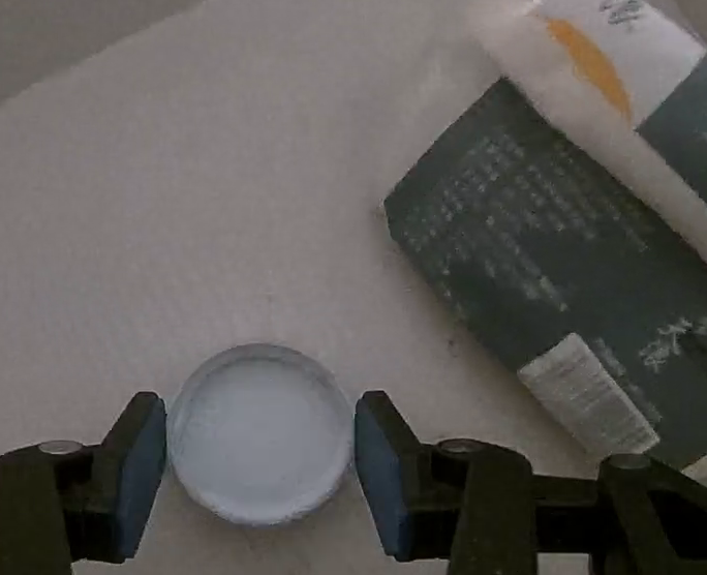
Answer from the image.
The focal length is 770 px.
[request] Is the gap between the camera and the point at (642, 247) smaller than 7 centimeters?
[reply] no
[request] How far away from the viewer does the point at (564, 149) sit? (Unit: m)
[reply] The point at (564, 149) sits about 0.156 meters away.
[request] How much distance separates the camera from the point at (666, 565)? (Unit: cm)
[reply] Roughly 7.3 centimeters from the viewpoint.
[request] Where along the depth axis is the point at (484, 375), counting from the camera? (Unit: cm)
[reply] That's 18.5 centimeters.
